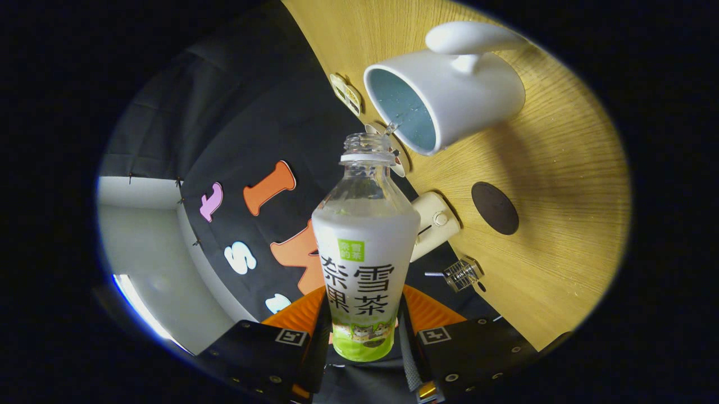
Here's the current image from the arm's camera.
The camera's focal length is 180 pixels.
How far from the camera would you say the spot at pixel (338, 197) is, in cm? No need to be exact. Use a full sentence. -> The distance between the lens and the spot at pixel (338, 197) is 9 cm.
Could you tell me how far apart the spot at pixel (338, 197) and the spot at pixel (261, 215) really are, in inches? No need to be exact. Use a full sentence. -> The vector from the spot at pixel (338, 197) to the spot at pixel (261, 215) has a length of 31 in.
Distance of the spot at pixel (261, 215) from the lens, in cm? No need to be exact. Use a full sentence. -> The camera sees the spot at pixel (261, 215) at a depth of 74 cm.
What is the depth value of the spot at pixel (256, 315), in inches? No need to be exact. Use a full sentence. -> The range from the camera to the spot at pixel (256, 315) is 33 in.
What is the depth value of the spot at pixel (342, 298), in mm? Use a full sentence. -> Seen from the camera, the spot at pixel (342, 298) lies at a depth of 93 mm.
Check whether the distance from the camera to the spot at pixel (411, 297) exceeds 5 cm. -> Yes
